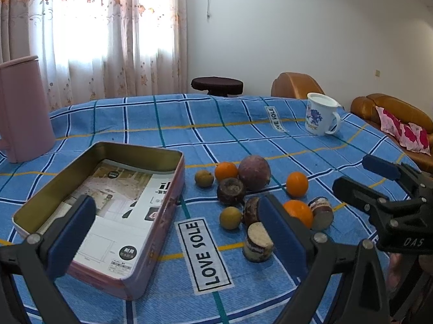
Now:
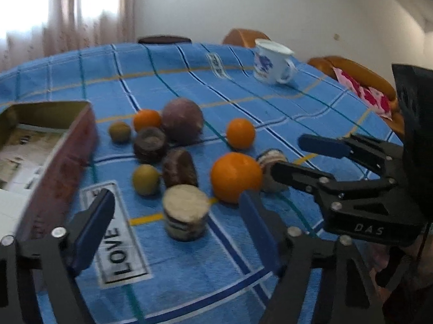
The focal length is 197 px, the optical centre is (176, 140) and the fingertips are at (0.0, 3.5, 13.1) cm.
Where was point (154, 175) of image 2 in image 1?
[238, 215]
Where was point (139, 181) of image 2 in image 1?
[227, 219]
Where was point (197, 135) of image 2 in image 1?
[265, 185]
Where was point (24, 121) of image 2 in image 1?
[112, 158]
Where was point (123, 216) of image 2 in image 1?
[212, 243]
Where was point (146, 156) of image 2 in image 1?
[228, 200]
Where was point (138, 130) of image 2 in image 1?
[221, 179]
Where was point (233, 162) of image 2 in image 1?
[294, 207]
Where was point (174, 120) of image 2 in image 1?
[251, 174]
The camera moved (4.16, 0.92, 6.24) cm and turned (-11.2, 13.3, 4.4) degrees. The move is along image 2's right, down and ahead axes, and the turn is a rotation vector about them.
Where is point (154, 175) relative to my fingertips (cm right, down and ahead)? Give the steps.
In image 1: (238, 215)
Lens distortion: too large to triangulate
Depth ~ 15.5 cm
Right of the camera = (x - centre x) * depth / focal length = (154 - 176) * 15.5 / 197 = -1.7 cm
Down from the camera = (y - centre y) * depth / focal length = (175 - 140) * 15.5 / 197 = 2.8 cm
From the fingertips = (right, down, depth) - fingertips = (-1.7, 2.8, 15.5) - (0.0, 3.5, 13.1) = (-1.7, -0.7, 2.4) cm
Between the fingers? no
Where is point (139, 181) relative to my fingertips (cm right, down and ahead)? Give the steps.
In image 1: (227, 219)
Lens distortion: too large to triangulate
Depth ~ 15.4 cm
Right of the camera = (x - centre x) * depth / focal length = (139 - 176) * 15.4 / 197 = -2.9 cm
Down from the camera = (y - centre y) * depth / focal length = (181 - 140) * 15.4 / 197 = 3.2 cm
From the fingertips = (right, down, depth) - fingertips = (-2.9, 3.2, 15.4) - (0.0, 3.5, 13.1) = (-2.9, -0.3, 2.3) cm
Between the fingers? no
